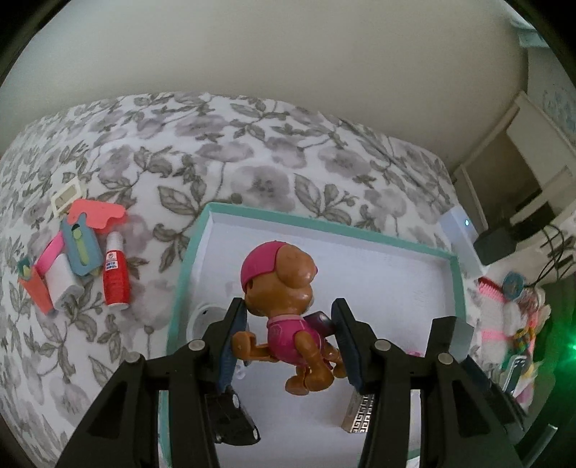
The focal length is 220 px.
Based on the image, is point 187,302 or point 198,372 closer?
point 198,372

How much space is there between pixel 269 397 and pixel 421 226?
27.4 cm

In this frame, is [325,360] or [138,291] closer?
[325,360]

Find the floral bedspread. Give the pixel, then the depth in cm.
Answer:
(215,151), 24.7 cm

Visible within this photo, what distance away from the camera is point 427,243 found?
0.254 meters

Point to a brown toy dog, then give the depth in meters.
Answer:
(284, 288), 0.094 meters

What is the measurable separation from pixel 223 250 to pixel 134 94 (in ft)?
1.438

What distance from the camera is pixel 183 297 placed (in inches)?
6.12

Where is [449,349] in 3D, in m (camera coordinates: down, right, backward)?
(0.082, 0.130, -0.127)

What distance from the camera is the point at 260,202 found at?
0.226 m

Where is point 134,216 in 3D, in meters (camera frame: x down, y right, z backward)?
(-0.033, -0.163, -0.194)

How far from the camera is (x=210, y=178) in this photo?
0.224m

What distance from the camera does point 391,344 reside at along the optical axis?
7.6 cm

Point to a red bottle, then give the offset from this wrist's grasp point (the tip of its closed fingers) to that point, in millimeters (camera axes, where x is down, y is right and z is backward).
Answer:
(115, 276), offset (-9, -150, -20)

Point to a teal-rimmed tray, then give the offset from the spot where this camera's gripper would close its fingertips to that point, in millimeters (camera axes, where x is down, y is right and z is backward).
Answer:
(191,258), offset (-26, -76, -35)

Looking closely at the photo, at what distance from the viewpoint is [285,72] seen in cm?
29.8

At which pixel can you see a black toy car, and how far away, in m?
[233,421], 0.116 m

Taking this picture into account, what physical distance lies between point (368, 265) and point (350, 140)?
207 millimetres

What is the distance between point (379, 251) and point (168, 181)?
24.7 centimetres

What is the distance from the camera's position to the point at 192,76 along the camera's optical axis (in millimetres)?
296

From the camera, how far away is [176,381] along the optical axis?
56 mm

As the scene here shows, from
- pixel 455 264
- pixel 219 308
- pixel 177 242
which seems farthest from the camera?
pixel 455 264
